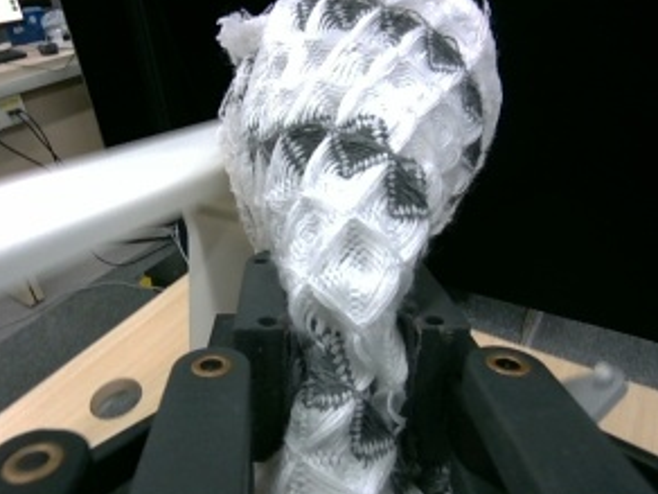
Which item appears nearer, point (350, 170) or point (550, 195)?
point (350, 170)

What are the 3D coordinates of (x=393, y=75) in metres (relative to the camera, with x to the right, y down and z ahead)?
(0.010, -0.028, 0.080)

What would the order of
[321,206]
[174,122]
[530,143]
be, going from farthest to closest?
[174,122] > [530,143] > [321,206]

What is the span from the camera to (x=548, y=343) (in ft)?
4.451

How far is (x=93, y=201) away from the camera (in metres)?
0.098

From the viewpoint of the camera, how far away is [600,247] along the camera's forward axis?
1079mm

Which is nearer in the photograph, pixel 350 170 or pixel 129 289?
pixel 350 170

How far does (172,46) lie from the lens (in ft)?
4.360

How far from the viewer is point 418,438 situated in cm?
8.2

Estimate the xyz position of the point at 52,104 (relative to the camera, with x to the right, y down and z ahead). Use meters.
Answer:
(-0.874, -0.451, 1.476)

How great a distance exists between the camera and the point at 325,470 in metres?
0.075

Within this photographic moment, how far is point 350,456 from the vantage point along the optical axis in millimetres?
76

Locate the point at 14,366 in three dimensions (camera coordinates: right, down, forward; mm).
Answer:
(-926, 353, 1355)

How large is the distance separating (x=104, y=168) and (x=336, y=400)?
0.261 ft

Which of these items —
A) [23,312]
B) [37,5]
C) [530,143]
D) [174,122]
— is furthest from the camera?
[37,5]

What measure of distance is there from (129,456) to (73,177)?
69 mm

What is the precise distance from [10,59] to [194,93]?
615 millimetres

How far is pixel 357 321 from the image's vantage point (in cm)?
7.3

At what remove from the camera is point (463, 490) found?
7.4cm

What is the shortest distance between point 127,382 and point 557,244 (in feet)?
3.143

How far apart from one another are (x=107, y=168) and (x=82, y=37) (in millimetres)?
1384

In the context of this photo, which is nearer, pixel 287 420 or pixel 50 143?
pixel 287 420

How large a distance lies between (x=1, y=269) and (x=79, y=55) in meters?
1.430
